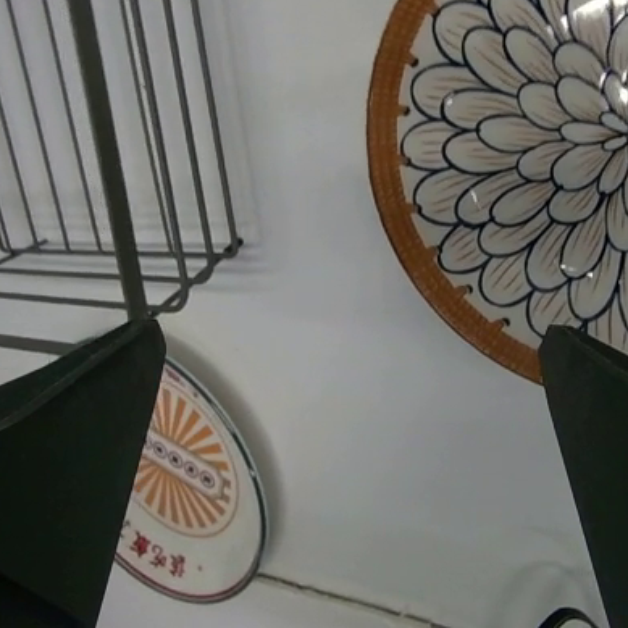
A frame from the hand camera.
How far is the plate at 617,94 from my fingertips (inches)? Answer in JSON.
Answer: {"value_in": 6.5}
